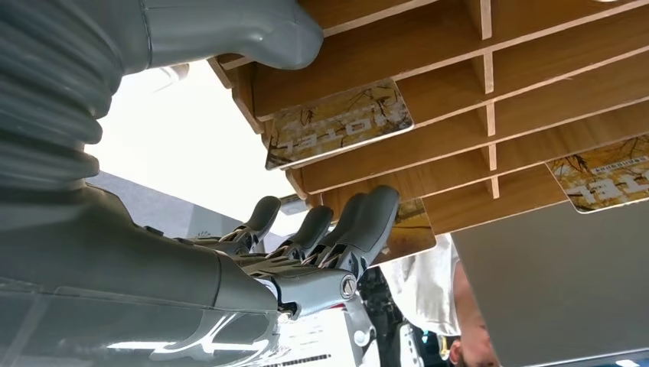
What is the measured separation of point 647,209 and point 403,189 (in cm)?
25.2

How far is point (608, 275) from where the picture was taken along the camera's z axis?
10.47 inches

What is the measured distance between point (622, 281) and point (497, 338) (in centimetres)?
10.7

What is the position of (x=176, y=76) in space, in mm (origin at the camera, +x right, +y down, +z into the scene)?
(-81, -62, 181)

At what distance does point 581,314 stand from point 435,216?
0.171 m

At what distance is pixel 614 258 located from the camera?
0.270 meters

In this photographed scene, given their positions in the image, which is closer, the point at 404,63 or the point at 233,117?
the point at 404,63

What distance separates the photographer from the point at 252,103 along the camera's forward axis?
137 millimetres

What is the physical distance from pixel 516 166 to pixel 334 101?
103 mm

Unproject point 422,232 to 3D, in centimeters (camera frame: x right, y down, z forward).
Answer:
(5.0, 2.3, 16.7)

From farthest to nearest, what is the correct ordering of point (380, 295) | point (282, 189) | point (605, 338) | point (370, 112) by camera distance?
point (380, 295)
point (282, 189)
point (605, 338)
point (370, 112)

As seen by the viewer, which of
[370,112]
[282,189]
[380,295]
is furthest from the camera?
[380,295]

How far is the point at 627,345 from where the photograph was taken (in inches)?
9.54

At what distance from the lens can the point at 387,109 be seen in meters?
0.113

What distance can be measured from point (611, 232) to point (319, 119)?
302 mm

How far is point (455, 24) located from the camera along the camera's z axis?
121 millimetres

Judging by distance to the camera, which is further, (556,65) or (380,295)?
(380,295)

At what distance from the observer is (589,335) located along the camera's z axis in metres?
0.252

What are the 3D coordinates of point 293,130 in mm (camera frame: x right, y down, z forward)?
(-11, -21, 123)

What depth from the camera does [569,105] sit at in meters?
0.145

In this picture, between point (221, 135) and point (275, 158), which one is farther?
point (221, 135)

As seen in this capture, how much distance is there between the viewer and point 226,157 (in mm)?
334

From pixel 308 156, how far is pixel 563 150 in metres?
0.132
